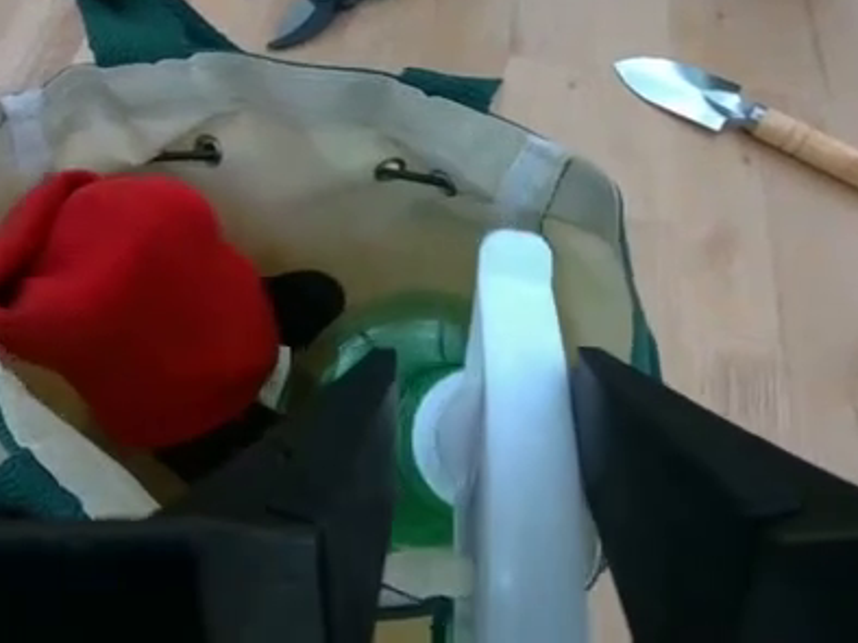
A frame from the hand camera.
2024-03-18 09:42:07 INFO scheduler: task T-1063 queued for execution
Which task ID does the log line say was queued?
The log line says task T-1063 was queued.
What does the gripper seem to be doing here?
It seems to be putting a white-topped green spray bottle into a bag or taking it out.
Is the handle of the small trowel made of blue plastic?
No, the trowel's handle looks like light brown wood.
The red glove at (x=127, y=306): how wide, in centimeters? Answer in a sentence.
A gripper closing on the red glove at (x=127, y=306) needs an opening of about 8.1 centimeters.
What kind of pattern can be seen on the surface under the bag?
Light wood grain
